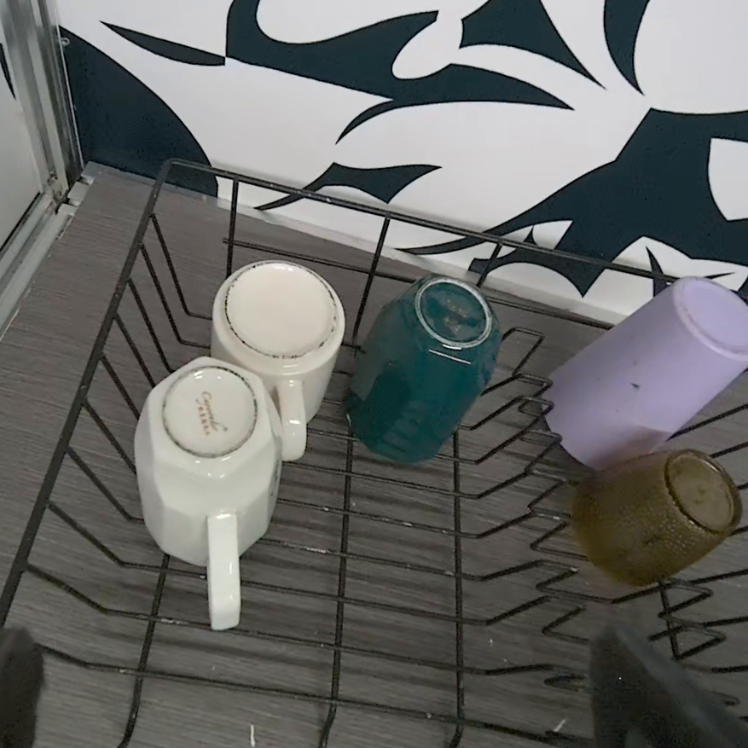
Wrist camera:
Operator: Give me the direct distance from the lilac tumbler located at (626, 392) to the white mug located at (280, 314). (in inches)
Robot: 9.2in
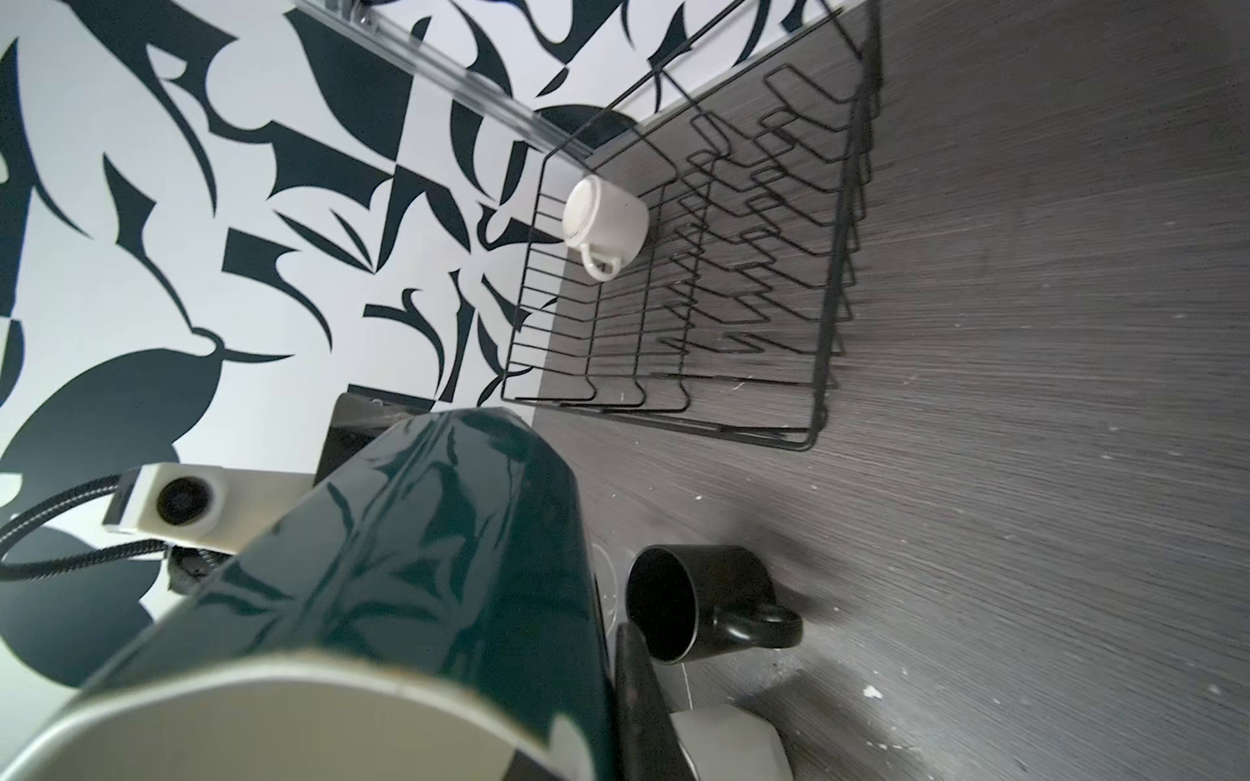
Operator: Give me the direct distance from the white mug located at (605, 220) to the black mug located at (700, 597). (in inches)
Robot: 15.4in
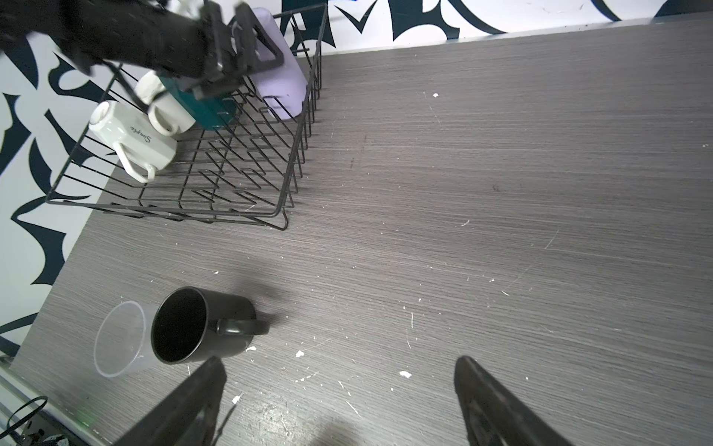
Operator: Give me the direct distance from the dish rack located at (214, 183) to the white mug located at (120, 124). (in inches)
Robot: 6.5in
